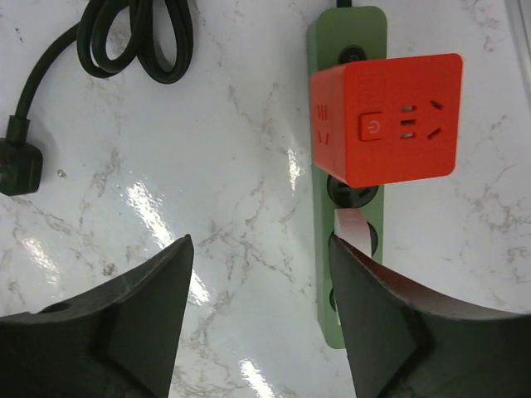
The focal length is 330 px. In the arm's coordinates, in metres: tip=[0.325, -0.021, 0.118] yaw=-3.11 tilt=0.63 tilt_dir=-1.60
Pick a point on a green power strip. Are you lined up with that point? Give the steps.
Green power strip: pixel (321, 225)
Spot straight below the gripper: (255, 194)
Offset right in the image ≈ 0.048 m
Offset up in the image ≈ -0.021 m
Image right, in the arm's axes = (cos(yaw), sin(yaw)) = (cos(-3.11), sin(-3.11)) = (-1.000, -0.032)
Image up, in the arm's axes = (-sin(yaw), cos(yaw)) = (0.032, -1.000)
Move = offset right · image right + offset up · image up = 0.048 · (-1.000, -0.032) + (-0.021) · (0.032, -1.000) = (-0.049, 0.019) m
Target = tip + move = (0.325, -0.021) + (-0.049, 0.019) = (0.276, -0.002) m
Length of the move = √((-0.049)² + 0.019²) = 0.053 m
Lined up (within 0.02 m)? 0.053 ≥ 0.02, so no
